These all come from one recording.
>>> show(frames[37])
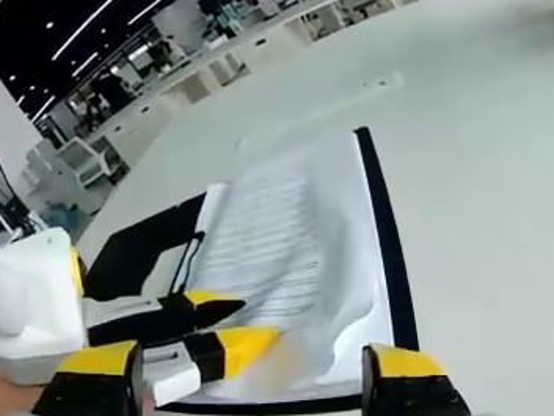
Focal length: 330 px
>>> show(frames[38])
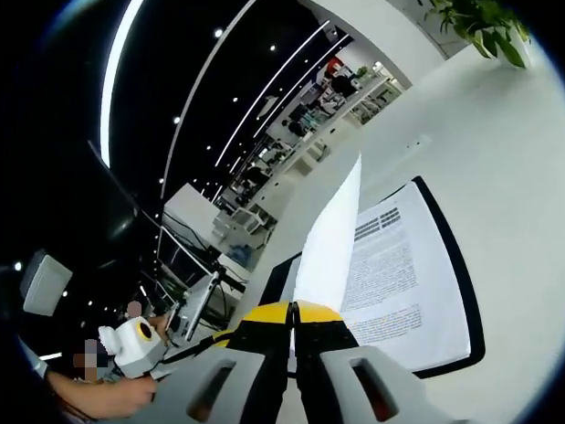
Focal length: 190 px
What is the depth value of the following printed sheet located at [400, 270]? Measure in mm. I'd say 204 millimetres.
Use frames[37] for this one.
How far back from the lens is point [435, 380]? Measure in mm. Maybe 80 millimetres.
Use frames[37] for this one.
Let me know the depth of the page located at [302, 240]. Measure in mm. Around 285 millimetres.
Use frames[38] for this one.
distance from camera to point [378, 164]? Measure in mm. Looks like 476 millimetres.
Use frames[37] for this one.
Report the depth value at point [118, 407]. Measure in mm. About 64 millimetres from the camera.
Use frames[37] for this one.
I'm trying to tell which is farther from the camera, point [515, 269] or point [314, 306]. Point [314, 306] is deeper.
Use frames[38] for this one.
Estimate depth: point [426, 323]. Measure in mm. That's 124 millimetres.
